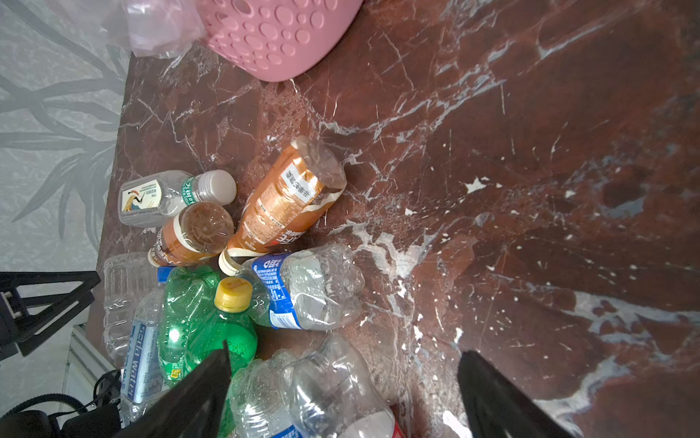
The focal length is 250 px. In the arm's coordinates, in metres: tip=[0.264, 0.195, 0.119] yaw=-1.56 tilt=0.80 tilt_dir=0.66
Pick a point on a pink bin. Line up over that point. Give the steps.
Pink bin: pixel (273, 37)
Going straight down, the gripper lands at: (416, 309)
Error right in the image ≈ -0.104 m
Error up in the image ≈ 0.224 m
Image right, in the arm's axes = (cos(yaw), sin(yaw)) = (cos(-1.56), sin(-1.56)) = (0.011, -1.000)
Image up, in the arm's axes = (-sin(yaw), cos(yaw)) = (1.000, 0.011)
Move = error right × image right + error up × image up = -0.104 × (0.011, -1.000) + 0.224 × (1.000, 0.011) = (0.223, 0.106) m
Goal = tip + move = (0.264, 0.195) + (0.223, 0.106) = (0.487, 0.301) m
Distance to move = √(0.223² + 0.106²) = 0.247 m
Lined up before the move (within 0.02 m)? 0.247 ≥ 0.02, so no
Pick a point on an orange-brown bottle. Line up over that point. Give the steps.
Orange-brown bottle: pixel (195, 234)
Going straight down, the gripper lands at: (416, 309)
Error right in the image ≈ -0.209 m
Error up in the image ≈ 0.060 m
Image right, in the arm's axes = (cos(yaw), sin(yaw)) = (cos(-1.56), sin(-1.56)) = (0.011, -1.000)
Image up, in the arm's axes = (-sin(yaw), cos(yaw)) = (1.000, 0.011)
Move = error right × image right + error up × image up = -0.209 × (0.011, -1.000) + 0.060 × (1.000, 0.011) = (0.058, 0.210) m
Goal = tip + move = (0.264, 0.195) + (0.058, 0.210) = (0.322, 0.405) m
Distance to move = √(0.058² + 0.210²) = 0.218 m
Lined up before the move (within 0.02 m)? 0.218 ≥ 0.02, so no
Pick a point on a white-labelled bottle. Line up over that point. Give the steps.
White-labelled bottle: pixel (154, 196)
Going straight down, the gripper lands at: (416, 309)
Error right in the image ≈ -0.292 m
Error up in the image ≈ 0.107 m
Image right, in the arm's axes = (cos(yaw), sin(yaw)) = (cos(-1.56), sin(-1.56)) = (0.011, -1.000)
Image up, in the arm's axes = (-sin(yaw), cos(yaw)) = (1.000, 0.011)
Move = error right × image right + error up × image up = -0.292 × (0.011, -1.000) + 0.107 × (1.000, 0.011) = (0.104, 0.293) m
Goal = tip + move = (0.264, 0.195) + (0.104, 0.293) = (0.368, 0.488) m
Distance to move = √(0.104² + 0.293²) = 0.311 m
Lined up before the move (within 0.02 m)? 0.311 ≥ 0.02, so no
